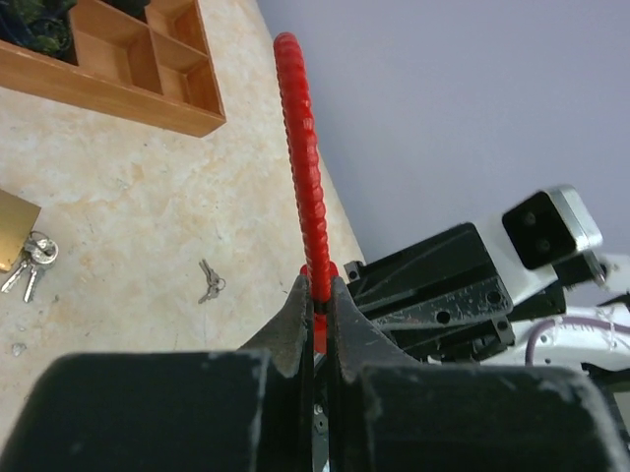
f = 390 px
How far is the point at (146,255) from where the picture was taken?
~14.9 in
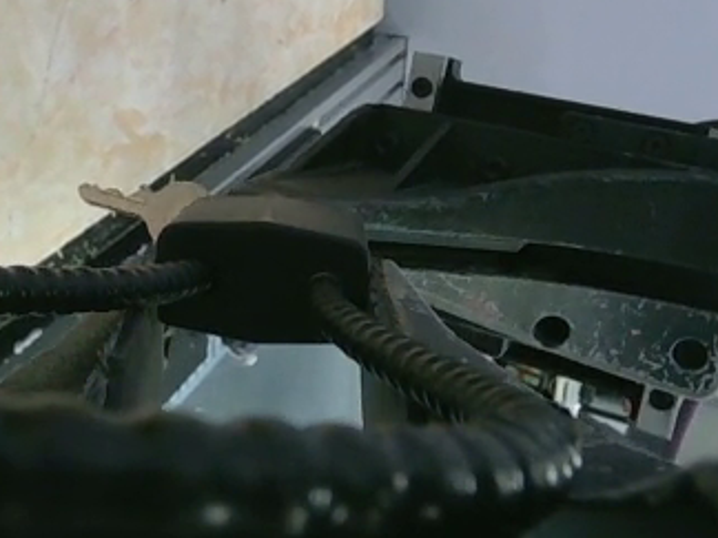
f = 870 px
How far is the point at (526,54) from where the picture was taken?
~30.2 in
